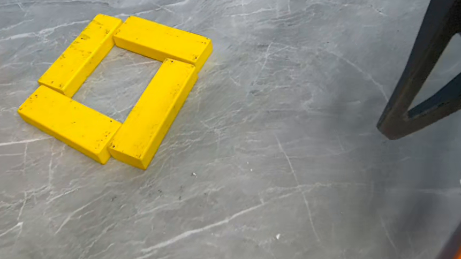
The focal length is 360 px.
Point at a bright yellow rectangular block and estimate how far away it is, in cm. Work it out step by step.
Position in the image: (138, 137)
Edges: (125, 162), (181, 62)
Apparent size = √((181 - 125)² + (162 - 62)²) = 115 px
Actual size ≈ 9.2 cm
Depth = focal length · actual size / apparent size = 360 · 9.2 / 115 = 28.8 cm
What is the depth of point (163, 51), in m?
0.320
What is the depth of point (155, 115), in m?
0.277
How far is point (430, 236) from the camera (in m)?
0.220
